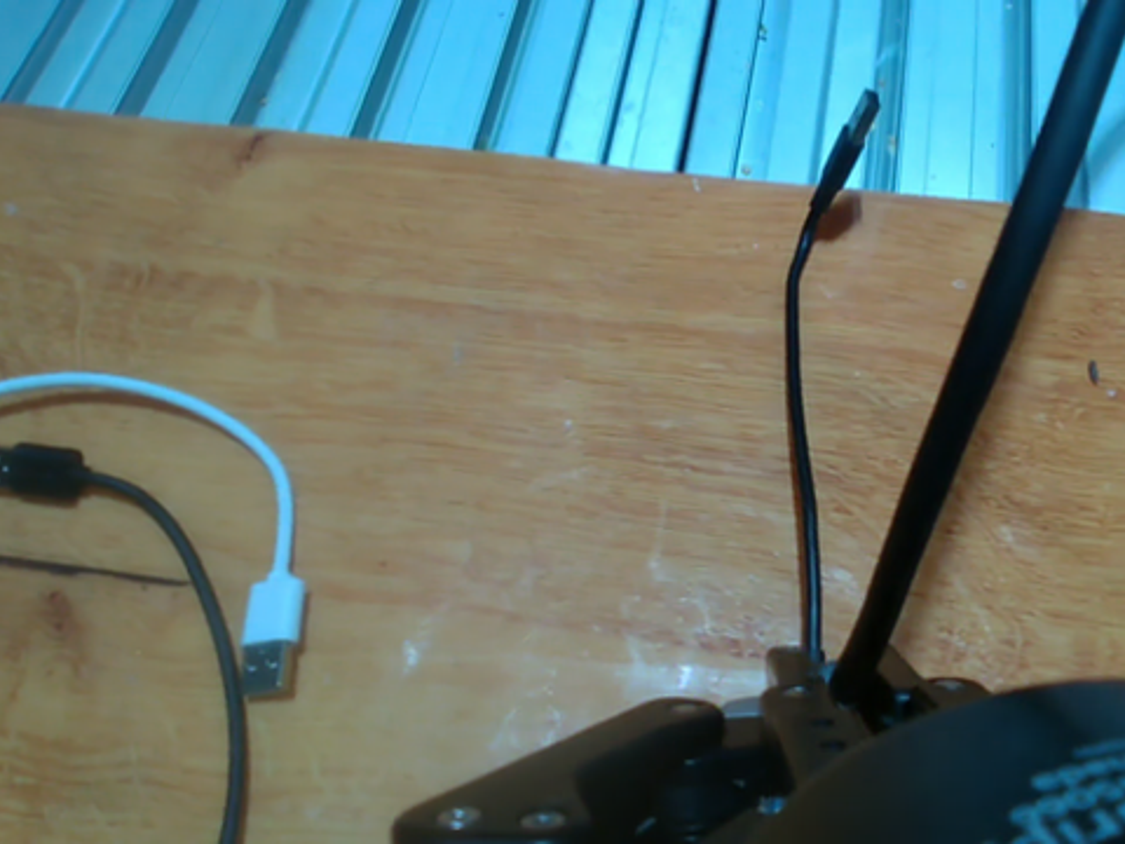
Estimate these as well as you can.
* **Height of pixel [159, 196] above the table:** 0.0 cm
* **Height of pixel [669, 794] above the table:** 14.0 cm
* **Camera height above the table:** 27.7 cm
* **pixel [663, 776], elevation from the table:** 14.1 cm
